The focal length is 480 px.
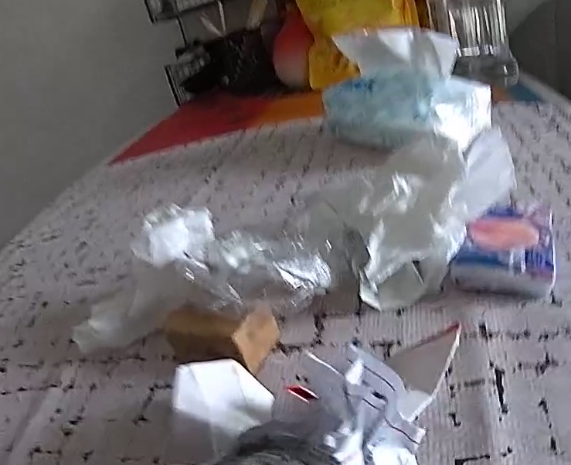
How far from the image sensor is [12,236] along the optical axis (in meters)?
1.384

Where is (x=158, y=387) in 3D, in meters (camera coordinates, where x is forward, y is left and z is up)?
(0.225, 0.065, -0.075)

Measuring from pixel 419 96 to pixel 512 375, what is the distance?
28.4cm

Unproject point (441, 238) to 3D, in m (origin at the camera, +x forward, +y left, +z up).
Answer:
(0.224, -0.075, -0.001)

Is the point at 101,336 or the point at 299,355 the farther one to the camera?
the point at 101,336

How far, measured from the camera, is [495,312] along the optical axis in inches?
8.47

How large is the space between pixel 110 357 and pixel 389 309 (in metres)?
0.161

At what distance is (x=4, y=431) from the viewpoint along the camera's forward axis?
225 millimetres

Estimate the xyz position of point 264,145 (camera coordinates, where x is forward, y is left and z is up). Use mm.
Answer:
(539, 24, 101)

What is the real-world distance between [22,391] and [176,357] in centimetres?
11.2

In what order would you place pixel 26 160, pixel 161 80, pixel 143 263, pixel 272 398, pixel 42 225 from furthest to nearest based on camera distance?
pixel 26 160
pixel 161 80
pixel 42 225
pixel 143 263
pixel 272 398

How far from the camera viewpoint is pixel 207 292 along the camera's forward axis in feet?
0.717

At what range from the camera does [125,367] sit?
247mm

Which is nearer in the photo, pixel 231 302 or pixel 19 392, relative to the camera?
pixel 231 302

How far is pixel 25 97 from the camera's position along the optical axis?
3.803ft

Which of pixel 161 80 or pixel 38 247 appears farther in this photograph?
pixel 161 80

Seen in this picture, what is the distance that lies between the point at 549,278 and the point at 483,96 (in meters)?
0.252

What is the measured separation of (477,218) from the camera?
0.244 metres

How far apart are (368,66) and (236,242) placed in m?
0.276

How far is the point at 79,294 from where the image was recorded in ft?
1.116

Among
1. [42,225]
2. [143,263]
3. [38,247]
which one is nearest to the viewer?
[143,263]

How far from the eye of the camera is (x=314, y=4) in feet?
2.264

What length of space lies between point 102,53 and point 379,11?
725mm
